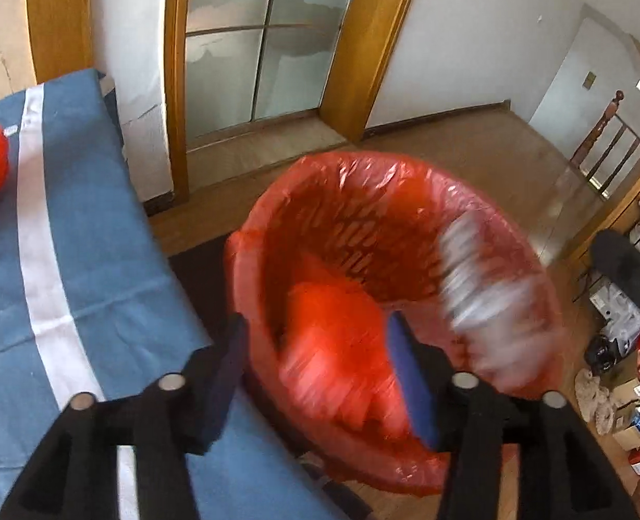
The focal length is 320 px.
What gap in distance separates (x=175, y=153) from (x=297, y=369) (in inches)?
39.28

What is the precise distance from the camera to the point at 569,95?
3.11 meters

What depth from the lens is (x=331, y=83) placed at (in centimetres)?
150.4

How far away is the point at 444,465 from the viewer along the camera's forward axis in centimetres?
14.2

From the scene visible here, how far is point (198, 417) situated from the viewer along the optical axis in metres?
0.07

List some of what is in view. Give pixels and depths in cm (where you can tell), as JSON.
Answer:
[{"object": "blurred red bag", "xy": [336, 356]}, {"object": "blue striped tablecloth", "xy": [60, 267], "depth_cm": 14.7}, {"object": "red bin", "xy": [373, 194], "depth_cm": 31.0}]

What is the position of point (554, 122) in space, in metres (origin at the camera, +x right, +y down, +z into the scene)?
(3.400, -1.920, 3.380)

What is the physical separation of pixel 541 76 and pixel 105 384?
16.102 feet

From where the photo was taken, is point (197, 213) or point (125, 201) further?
point (197, 213)

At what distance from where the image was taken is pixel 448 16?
1244 mm

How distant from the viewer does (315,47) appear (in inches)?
51.44

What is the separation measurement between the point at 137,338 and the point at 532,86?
15.165 feet

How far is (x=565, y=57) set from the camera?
10.429 ft

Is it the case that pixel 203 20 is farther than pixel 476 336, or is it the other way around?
pixel 203 20

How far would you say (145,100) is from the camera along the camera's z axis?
737 mm

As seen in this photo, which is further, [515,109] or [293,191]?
[515,109]

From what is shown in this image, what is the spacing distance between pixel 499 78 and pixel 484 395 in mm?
3163

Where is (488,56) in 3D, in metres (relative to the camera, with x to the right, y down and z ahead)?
(1.291, -1.527, 1.818)
